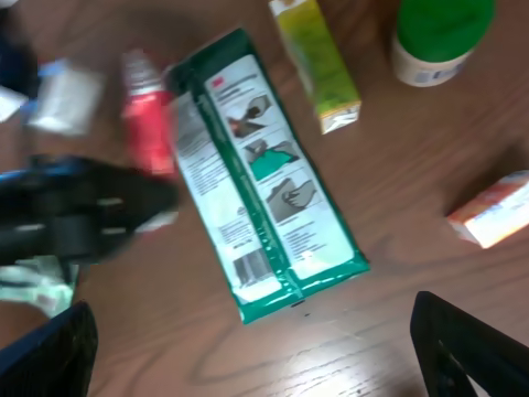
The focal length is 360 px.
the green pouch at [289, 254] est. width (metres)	0.129
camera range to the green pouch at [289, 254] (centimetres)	36.0
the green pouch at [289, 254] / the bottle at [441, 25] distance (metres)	0.233
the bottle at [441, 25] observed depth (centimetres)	26.8
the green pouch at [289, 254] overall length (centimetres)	29.8
